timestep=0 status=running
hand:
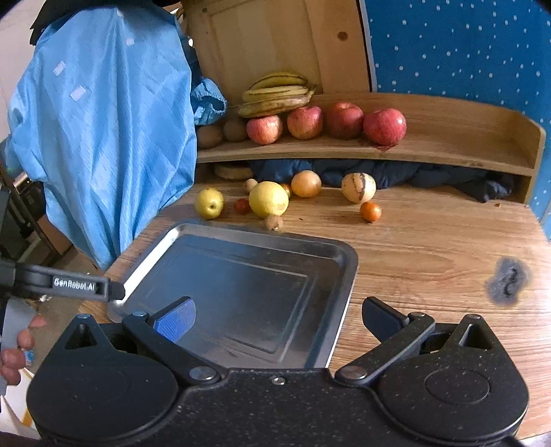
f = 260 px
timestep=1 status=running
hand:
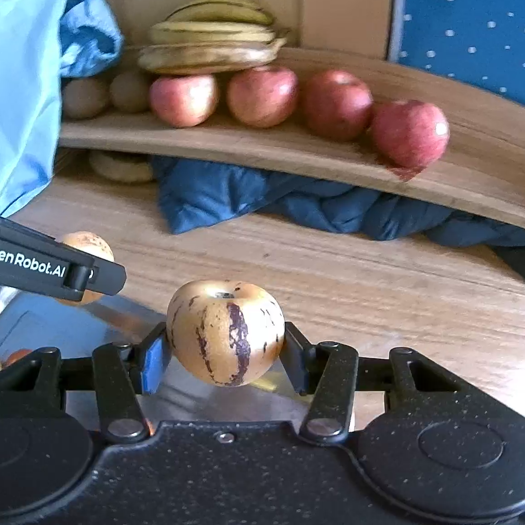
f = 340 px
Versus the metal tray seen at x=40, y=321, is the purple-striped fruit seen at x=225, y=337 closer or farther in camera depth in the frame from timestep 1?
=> Closer.
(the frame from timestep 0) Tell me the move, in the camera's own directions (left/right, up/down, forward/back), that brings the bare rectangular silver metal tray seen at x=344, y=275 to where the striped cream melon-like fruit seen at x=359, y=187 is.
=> 0.043 metres right, 0.112 metres up and 0.076 metres forward.
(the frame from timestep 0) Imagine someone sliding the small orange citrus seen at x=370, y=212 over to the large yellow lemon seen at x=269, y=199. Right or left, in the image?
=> Left.
